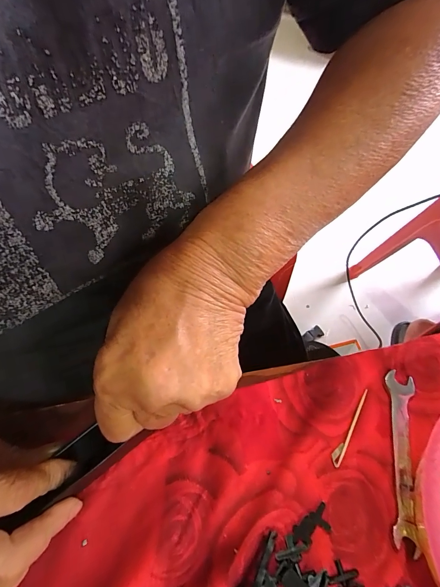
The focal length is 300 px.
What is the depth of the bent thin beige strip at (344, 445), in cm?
23.1
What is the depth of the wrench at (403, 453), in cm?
22.2
